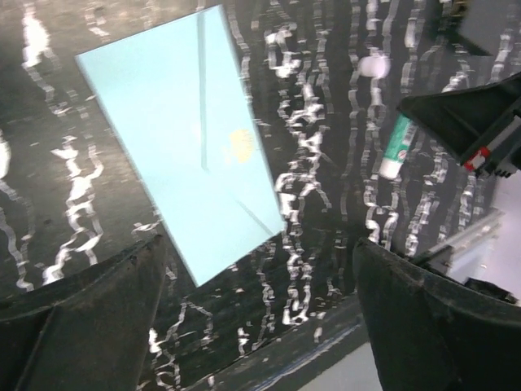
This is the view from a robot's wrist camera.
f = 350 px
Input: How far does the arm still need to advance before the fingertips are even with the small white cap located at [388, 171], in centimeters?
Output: 23.3 centimeters forward.
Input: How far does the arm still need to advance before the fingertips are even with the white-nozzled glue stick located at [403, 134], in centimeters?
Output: 26.7 centimeters forward.
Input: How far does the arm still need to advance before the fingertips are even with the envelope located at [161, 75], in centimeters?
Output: 15.0 centimeters forward.
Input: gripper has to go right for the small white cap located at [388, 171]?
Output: yes
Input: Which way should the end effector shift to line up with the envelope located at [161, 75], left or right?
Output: Easy: left.
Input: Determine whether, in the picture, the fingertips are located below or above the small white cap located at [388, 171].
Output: The fingertips appear below the small white cap located at [388, 171] in the picture.
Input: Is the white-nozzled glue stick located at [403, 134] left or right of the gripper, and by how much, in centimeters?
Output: About 18.0 centimeters right, I think.
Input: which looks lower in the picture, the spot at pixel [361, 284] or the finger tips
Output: In the picture, the spot at pixel [361, 284] appears lower than the finger tips.
